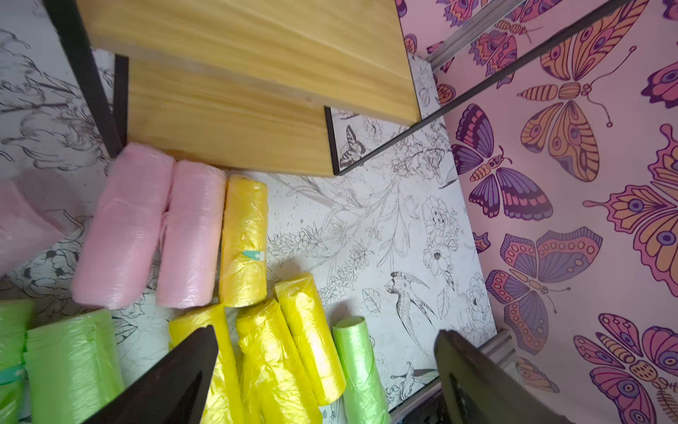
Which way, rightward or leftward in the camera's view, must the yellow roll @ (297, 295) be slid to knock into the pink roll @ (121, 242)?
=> leftward
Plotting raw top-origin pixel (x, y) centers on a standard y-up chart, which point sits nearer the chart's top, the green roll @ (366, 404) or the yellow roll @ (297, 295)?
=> the green roll
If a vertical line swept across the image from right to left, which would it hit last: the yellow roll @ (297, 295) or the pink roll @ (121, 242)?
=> the pink roll
